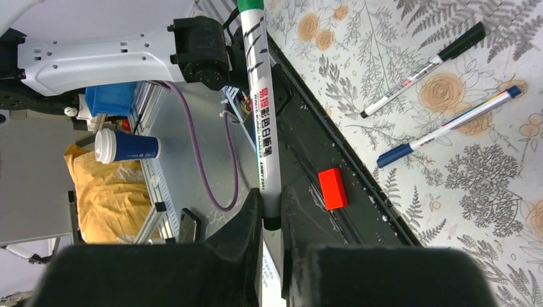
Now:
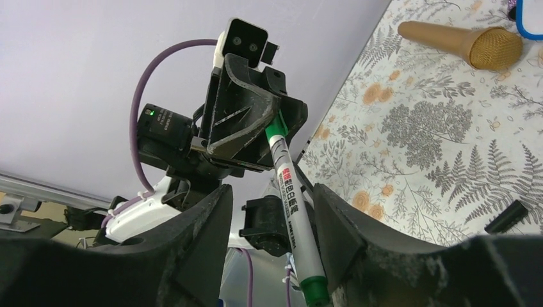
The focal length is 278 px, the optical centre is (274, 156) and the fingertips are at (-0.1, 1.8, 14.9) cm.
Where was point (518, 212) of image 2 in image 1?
[476, 36]
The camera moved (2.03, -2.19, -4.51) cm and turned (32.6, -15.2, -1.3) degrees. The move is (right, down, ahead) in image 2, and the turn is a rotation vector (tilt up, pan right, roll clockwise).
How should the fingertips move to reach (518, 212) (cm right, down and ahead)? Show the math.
Same point in image 1: (476, 36)
Lens distortion: small
With the camera's turn undone = (476, 36) rotated by (-32.6, 15.2, 1.3) degrees = (595, 200)
Disparity in x = 595 − 518 = 77 px
Pixels from centre = 595 − 274 = 321 px
Depth = (focal length × move right − pixels from centre × move ahead) / disparity = (278 × 2.03 − 321 × (-4.51)) / 77 = (564.34 − (-1447.71)) / 77 = 2012.05 / 77 = 26.1 cm
Right of the camera ≈ 23.3 cm
Down from the camera ≈ 5.3 cm
From the fingertips = (right, down, depth) − fingertips = (23.3, 5.3, 26.1) − (-0.1, 1.8, 14.9) = (23.4, 3.5, 11.2) cm
Between the fingers? no
